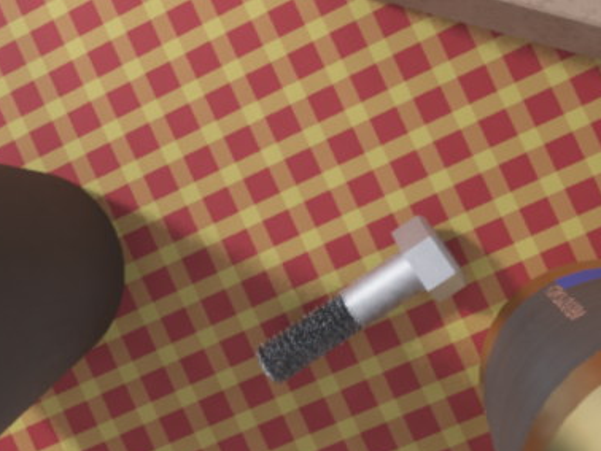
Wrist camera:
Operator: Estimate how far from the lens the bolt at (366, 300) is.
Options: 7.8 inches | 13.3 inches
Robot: 7.8 inches
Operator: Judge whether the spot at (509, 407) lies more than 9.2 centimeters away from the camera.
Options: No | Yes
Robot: Yes
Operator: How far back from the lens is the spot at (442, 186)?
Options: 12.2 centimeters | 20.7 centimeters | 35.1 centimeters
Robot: 20.7 centimeters
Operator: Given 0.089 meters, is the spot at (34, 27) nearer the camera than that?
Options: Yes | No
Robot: No
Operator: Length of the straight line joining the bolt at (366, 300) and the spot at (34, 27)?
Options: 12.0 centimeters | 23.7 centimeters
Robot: 12.0 centimeters
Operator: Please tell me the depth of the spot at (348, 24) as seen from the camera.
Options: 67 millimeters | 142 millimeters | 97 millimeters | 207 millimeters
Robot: 207 millimeters
